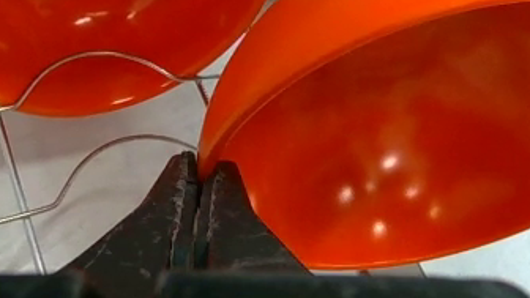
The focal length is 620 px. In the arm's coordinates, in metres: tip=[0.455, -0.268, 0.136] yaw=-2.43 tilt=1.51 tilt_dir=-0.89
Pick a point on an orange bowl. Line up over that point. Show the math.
Orange bowl: at (456, 82)
Going straight down, the gripper lands at: (207, 174)
Offset right in the picture ~ 0.069 m
Offset up in the picture ~ 0.037 m
Picture right, in the arm's axes = (cos(yaw), sin(yaw)) = (cos(-2.43), sin(-2.43)) = (-0.757, -0.653)
Picture up, in the arm's axes = (-sin(yaw), cos(yaw)) = (0.653, -0.757)
Move = offset right * picture right + offset up * picture up = 0.069 * (-0.757, -0.653) + 0.037 * (0.653, -0.757) = (-0.028, -0.073) m
New position = tip + move = (0.455, -0.268) + (-0.028, -0.073) = (0.427, -0.341) m
Length of the move = sqrt((-0.028)**2 + (-0.073)**2) = 0.078 m
Lined up already (within 0.02 m)? 0.078 >= 0.02, so no
